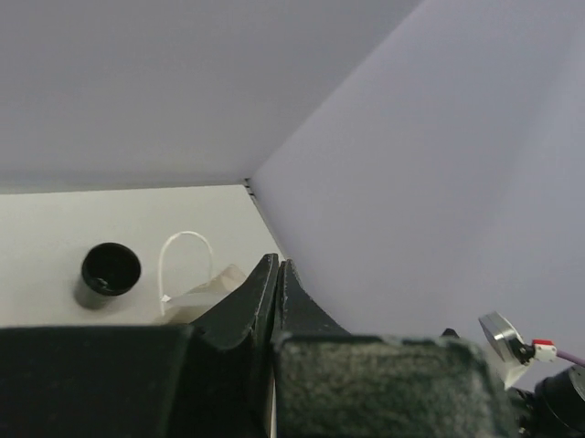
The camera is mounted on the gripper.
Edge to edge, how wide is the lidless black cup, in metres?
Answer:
about 0.116 metres
